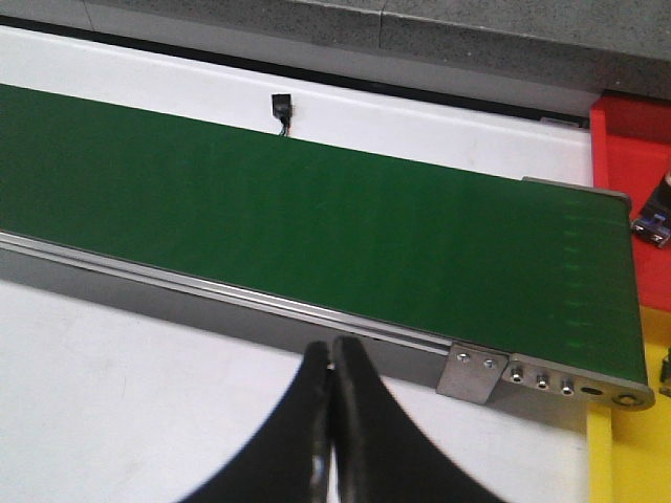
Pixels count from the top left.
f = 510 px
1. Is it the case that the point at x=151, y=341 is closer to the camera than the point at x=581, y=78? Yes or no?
Yes.
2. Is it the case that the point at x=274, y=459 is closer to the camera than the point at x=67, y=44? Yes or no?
Yes.
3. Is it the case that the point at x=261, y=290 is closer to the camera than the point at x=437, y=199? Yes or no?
Yes.
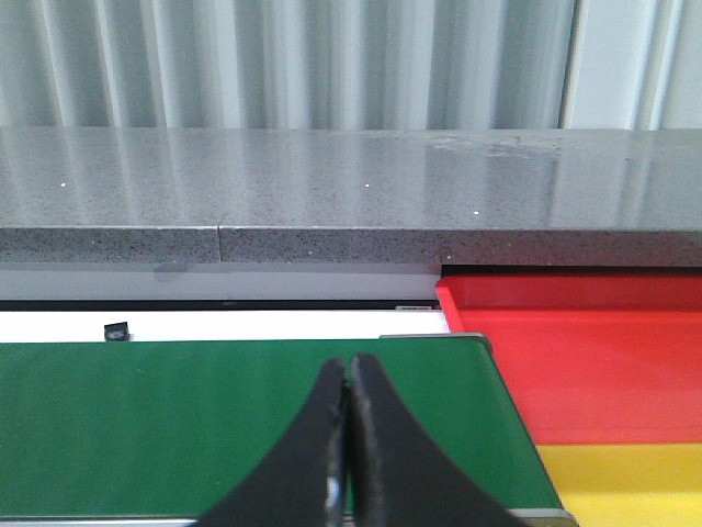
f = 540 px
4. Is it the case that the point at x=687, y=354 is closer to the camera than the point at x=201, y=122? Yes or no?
Yes.
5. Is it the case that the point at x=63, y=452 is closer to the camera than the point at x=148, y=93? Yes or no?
Yes.
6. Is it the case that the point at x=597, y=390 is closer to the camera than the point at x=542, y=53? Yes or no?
Yes.
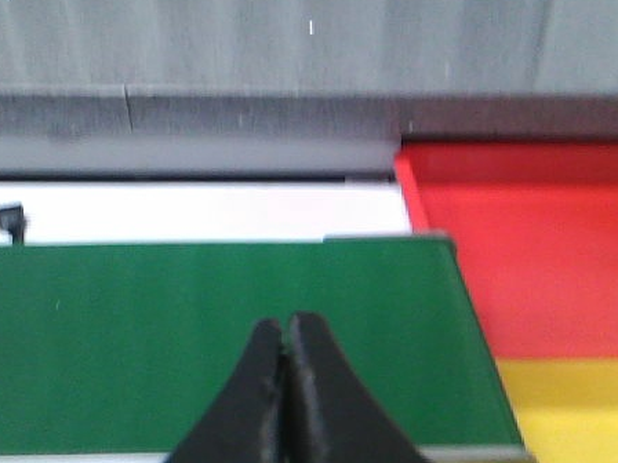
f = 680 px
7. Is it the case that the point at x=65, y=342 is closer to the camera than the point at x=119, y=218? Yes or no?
Yes.
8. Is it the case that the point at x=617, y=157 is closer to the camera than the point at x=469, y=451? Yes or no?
No.
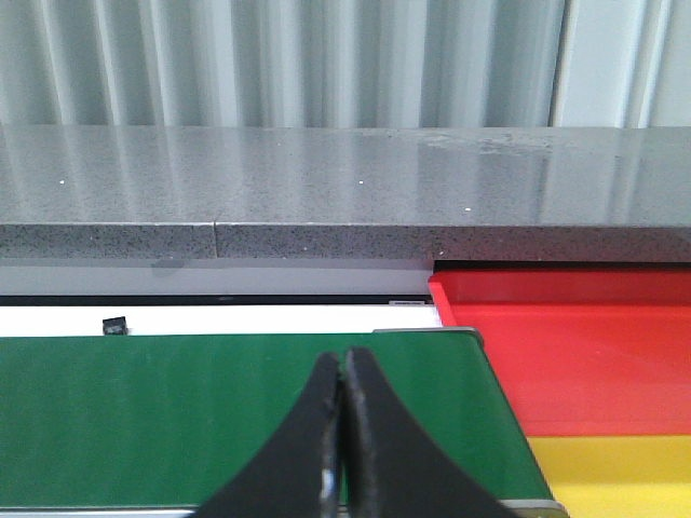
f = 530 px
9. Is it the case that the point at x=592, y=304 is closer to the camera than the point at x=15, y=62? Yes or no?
Yes.
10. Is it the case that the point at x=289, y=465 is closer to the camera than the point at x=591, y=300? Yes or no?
Yes.
